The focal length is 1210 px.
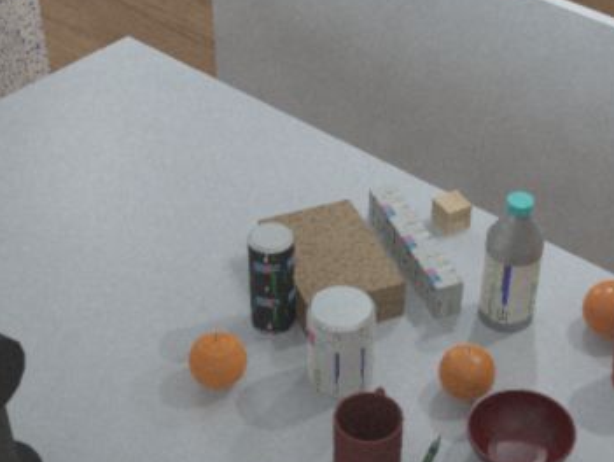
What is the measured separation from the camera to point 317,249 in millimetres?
1476

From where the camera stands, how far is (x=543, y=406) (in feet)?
4.274

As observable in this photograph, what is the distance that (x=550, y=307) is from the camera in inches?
57.94

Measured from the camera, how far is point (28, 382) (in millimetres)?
1382

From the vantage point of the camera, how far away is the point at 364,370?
4.391ft

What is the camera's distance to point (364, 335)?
1303mm

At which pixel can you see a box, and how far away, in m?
(340,259), 1.461 m

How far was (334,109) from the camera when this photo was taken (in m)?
2.044

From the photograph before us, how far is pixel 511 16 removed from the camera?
1.693 metres

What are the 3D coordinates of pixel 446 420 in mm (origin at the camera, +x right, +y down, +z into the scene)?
(155, 210, 1328)
